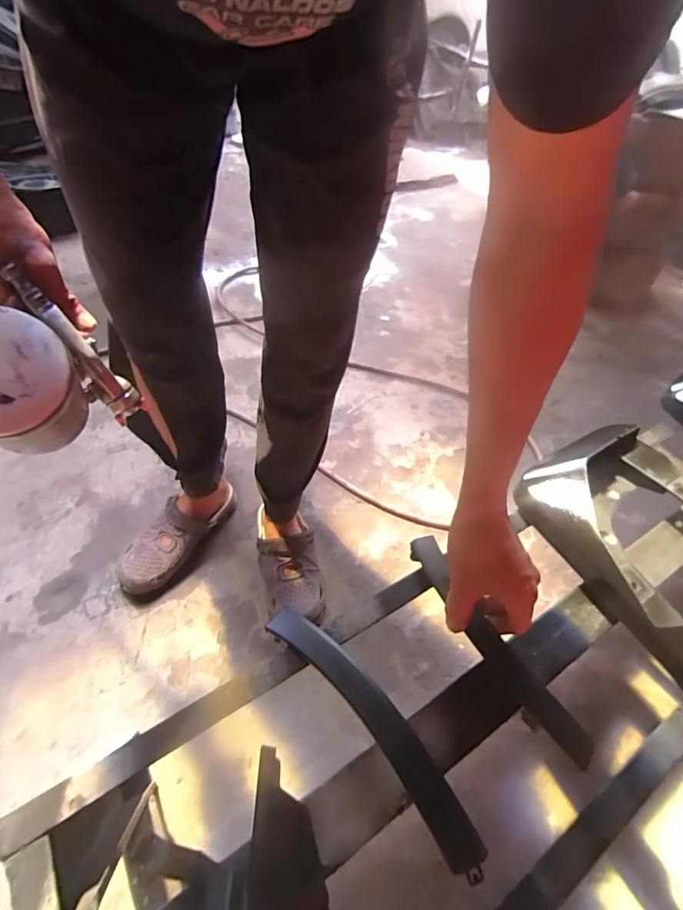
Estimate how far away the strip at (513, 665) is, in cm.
43.7
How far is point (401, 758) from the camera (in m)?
0.36
